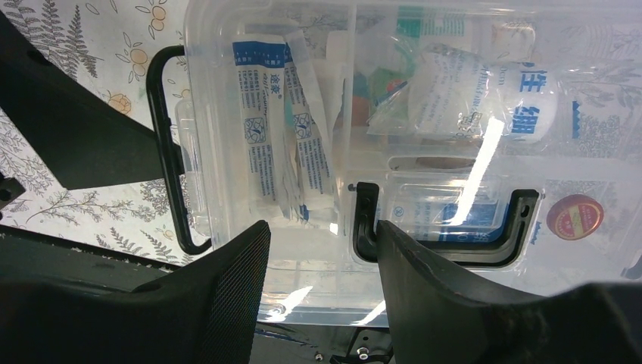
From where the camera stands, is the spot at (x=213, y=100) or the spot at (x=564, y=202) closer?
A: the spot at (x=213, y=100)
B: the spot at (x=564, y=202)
A

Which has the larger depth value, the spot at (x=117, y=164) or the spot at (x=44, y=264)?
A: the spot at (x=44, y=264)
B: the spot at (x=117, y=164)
A

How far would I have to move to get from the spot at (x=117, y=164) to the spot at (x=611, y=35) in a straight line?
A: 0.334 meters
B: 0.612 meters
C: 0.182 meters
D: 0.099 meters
A

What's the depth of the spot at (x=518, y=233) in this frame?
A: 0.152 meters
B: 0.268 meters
A

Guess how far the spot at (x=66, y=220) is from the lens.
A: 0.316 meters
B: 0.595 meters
A

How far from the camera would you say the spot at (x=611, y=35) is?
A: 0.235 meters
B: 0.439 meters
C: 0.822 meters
A

